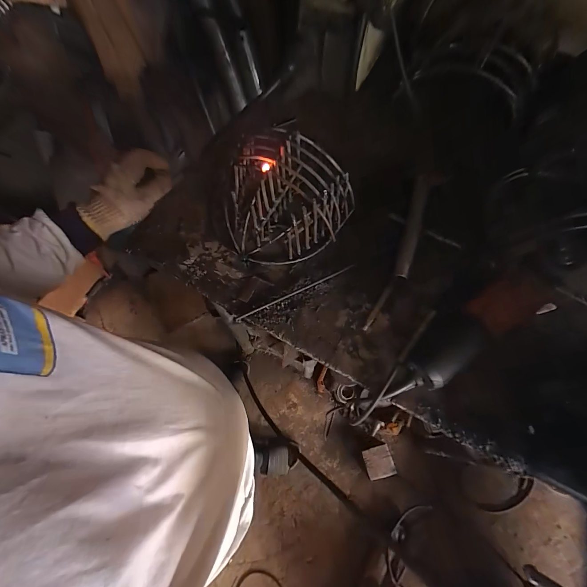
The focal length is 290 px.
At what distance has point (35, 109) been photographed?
0.920m

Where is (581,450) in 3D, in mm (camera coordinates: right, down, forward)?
(360, 197, 369)

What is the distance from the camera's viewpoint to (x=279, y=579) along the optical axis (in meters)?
1.016

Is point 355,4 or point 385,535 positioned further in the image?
point 385,535

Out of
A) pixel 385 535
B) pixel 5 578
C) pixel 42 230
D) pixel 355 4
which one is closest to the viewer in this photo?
pixel 5 578

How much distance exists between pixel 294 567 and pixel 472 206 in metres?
1.263

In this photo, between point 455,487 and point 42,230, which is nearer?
point 42,230

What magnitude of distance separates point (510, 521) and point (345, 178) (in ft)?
4.404

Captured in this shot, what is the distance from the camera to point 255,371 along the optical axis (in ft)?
4.315

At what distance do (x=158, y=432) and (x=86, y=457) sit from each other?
0.182 feet

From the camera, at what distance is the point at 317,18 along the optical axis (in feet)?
1.621

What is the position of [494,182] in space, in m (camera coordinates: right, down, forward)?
(0.369, -0.204, 0.541)

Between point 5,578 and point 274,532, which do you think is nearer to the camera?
point 5,578

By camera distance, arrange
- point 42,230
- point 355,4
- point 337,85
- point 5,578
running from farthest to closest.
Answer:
point 337,85, point 355,4, point 42,230, point 5,578

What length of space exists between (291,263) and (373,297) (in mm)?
142

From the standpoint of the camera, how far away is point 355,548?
102.6cm

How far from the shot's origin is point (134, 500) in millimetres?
214

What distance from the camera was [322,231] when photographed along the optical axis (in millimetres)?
516

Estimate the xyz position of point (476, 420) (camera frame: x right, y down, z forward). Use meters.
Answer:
(0.241, 0.167, 0.390)

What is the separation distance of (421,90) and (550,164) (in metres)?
0.285

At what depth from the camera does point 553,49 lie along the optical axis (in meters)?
0.578

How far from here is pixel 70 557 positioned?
0.504 ft

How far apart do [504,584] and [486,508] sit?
20.6cm
